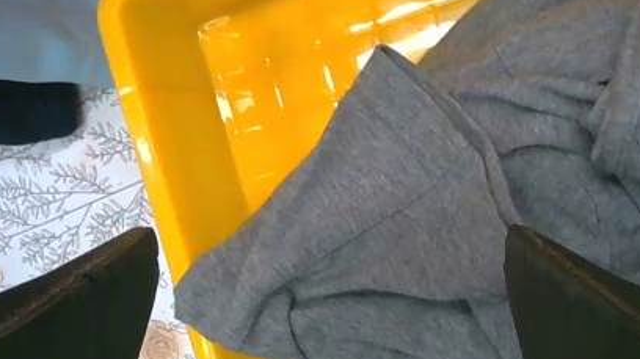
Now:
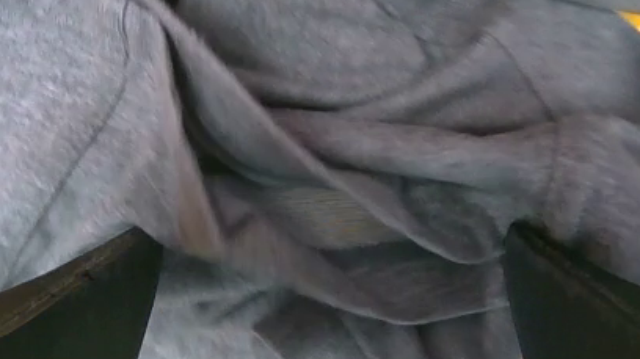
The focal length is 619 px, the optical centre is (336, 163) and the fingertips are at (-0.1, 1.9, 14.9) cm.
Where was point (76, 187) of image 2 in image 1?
[367, 238]
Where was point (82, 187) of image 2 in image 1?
[370, 240]
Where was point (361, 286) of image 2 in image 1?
out of view
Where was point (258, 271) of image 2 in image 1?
[448, 349]
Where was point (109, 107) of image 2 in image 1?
[410, 201]
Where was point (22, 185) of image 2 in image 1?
[343, 222]
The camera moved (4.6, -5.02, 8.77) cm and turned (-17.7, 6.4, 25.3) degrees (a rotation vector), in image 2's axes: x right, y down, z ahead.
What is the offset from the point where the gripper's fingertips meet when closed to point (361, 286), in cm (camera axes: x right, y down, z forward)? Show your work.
Same point in image 1: out of view, so can't triangulate
Depth by eye ≈ 14.8 cm
Right of the camera = (x - centre x) × depth / focal length = (361 - 336) × 14.8 / 619 = 0.6 cm
Down from the camera = (y - centre y) × depth / focal length = (286 - 163) × 14.8 / 619 = 2.9 cm
Offset = (right, down, depth) - fingertips = (0.6, 2.9, 14.8) - (-0.1, 1.9, 14.9) = (0.7, 1.0, -0.1) cm
Between the fingers? yes
